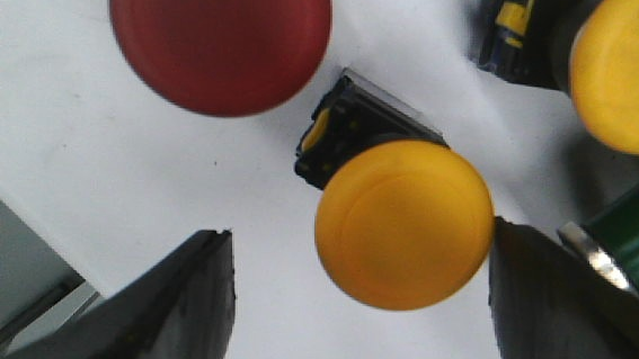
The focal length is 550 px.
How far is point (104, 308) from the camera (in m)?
0.08
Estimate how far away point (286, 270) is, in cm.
20.0
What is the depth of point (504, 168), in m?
0.20
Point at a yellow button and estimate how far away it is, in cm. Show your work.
Pixel: (404, 218)
Endpoints: (316, 225), (493, 225)
Span in the image = 493 − 316 = 177 px
Actual span ≈ 3.7 cm
Depth = focal length × actual span / span in the image = 550 × 3.7 / 177 = 11.5 cm
